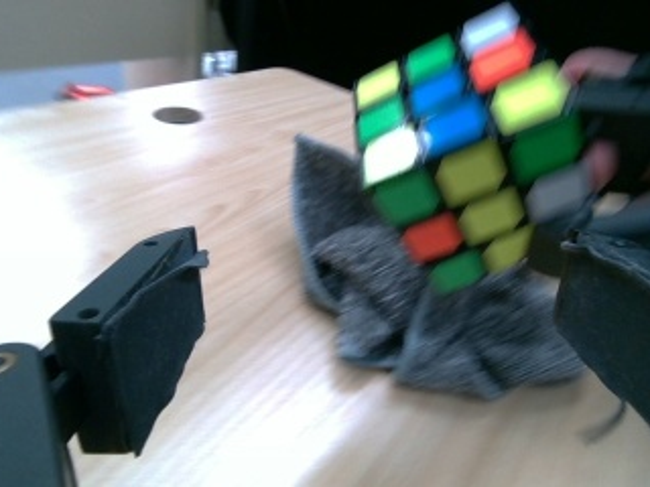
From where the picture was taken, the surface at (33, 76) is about 141.4 cm away.
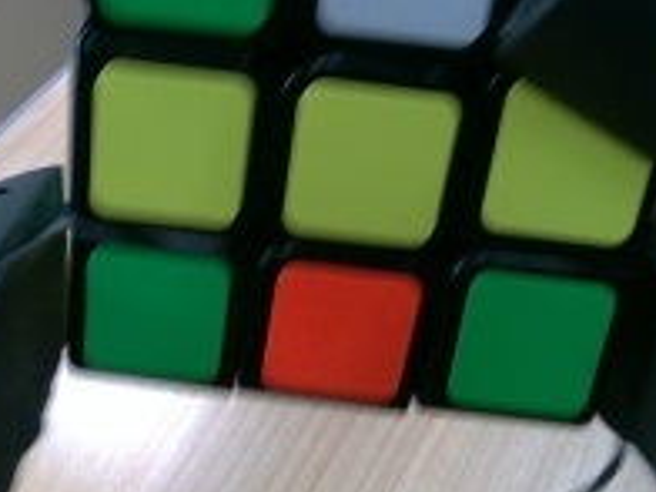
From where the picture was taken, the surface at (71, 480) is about 22.5 cm away.
